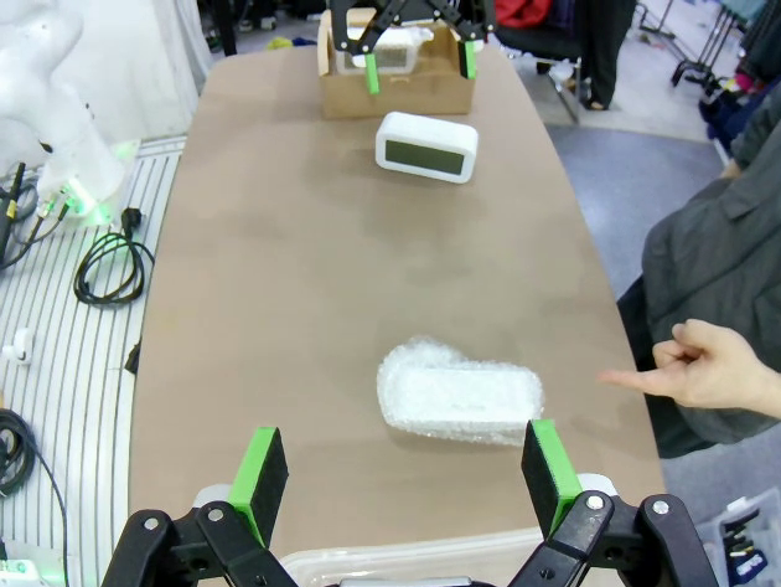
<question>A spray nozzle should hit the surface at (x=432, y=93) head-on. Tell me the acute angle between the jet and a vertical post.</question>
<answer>87°</answer>
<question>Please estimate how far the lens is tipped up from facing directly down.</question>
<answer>30°</answer>
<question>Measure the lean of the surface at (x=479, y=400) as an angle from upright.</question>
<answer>79°</answer>
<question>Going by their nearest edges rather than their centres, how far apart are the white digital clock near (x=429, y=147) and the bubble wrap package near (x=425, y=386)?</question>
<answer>26.8 centimetres</answer>
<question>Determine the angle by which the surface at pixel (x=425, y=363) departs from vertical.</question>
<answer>78°</answer>
